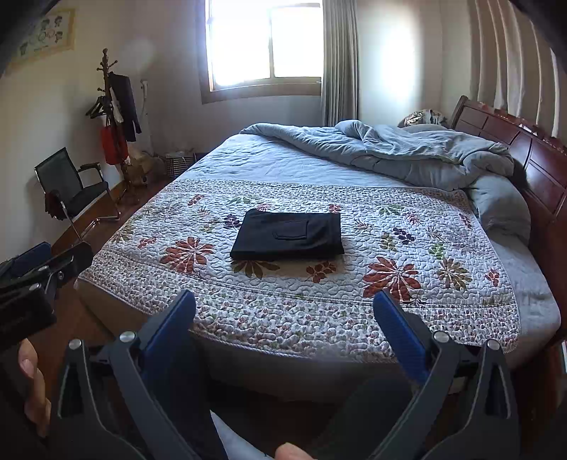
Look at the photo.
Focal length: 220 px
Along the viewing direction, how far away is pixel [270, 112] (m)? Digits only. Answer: 2.203
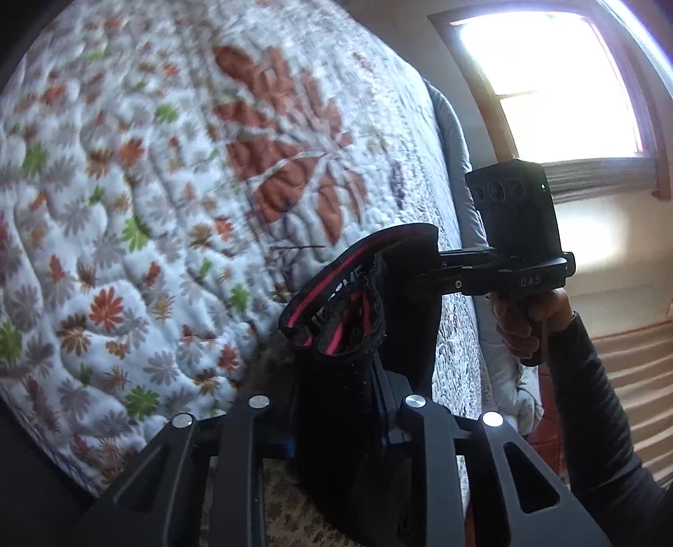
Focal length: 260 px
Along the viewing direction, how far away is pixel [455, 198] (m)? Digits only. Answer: 1.020
